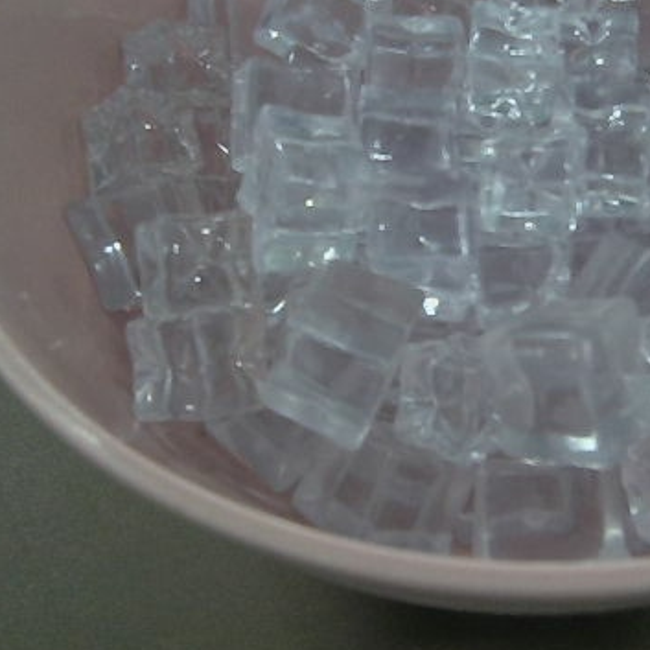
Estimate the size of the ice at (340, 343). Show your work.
Actual size ≈ 3.0 cm
Edge pixels: (306, 426), (370, 273)
Size in pixels = sqrt((370 - 306)^2 + (426 - 273)^2) = 166 px
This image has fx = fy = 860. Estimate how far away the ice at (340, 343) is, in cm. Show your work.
Depth = focal length * actual size / size in pixels = 860 * 3.0 / 166 = 15.5 cm
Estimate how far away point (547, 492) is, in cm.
14.5
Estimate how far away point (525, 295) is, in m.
0.164
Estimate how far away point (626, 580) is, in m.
0.093
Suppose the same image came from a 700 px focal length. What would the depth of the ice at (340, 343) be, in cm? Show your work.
Depth = focal length * actual size / size in pixels = 700 * 3.0 / 166 = 12.7 cm
